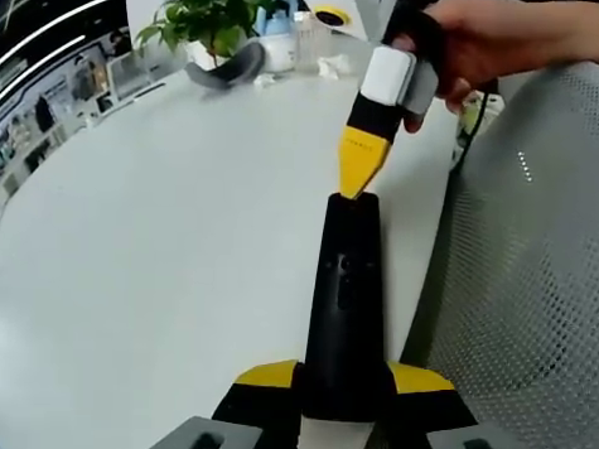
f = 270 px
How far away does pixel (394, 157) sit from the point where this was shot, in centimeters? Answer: About 24.2 cm
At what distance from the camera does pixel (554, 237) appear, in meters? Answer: About 0.085 m
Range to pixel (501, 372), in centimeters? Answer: About 8.2 cm
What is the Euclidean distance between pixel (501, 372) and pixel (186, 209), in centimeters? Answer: About 25.5 cm
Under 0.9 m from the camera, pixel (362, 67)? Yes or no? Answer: Yes
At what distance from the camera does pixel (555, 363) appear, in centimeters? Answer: About 5.6 cm
